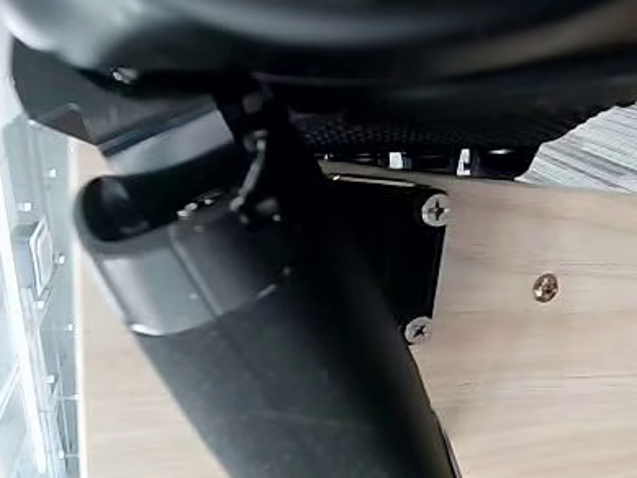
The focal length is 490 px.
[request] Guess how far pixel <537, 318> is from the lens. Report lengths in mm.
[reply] 125 millimetres
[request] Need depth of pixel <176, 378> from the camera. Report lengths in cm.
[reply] 6.3 centimetres
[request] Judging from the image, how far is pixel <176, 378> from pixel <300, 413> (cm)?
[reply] 1.6 centimetres
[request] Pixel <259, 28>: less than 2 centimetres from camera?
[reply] no
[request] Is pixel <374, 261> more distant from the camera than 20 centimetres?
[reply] no
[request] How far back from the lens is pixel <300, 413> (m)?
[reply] 0.061 metres
